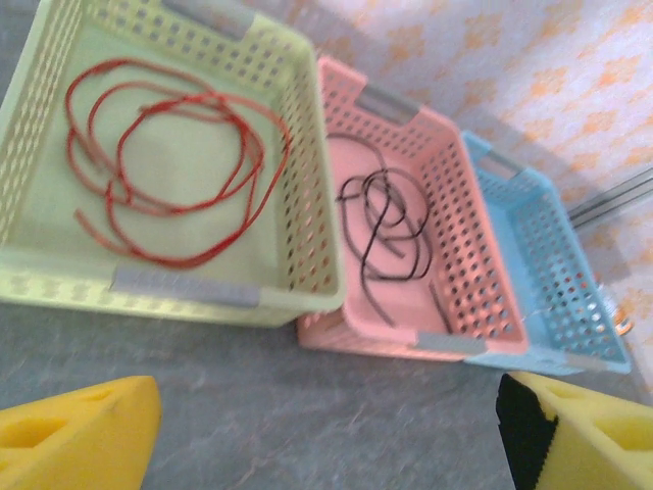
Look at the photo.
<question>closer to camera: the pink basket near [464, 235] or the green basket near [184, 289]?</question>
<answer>green basket</answer>
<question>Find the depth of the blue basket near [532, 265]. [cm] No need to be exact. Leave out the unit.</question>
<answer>60</answer>
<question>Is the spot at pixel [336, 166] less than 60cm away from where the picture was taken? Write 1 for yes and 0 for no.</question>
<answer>1</answer>
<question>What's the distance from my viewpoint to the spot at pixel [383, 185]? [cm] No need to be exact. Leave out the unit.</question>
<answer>50</answer>
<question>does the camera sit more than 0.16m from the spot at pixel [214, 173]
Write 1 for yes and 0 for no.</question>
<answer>1</answer>
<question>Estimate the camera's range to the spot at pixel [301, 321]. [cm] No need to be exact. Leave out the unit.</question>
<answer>33</answer>
